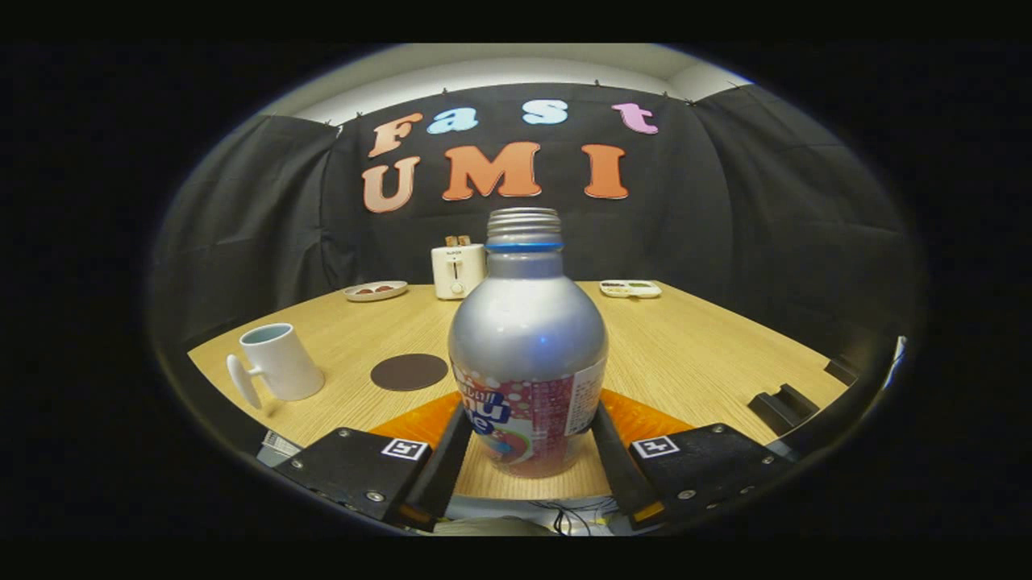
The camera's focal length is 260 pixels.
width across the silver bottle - 6 cm
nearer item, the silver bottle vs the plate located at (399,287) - The silver bottle
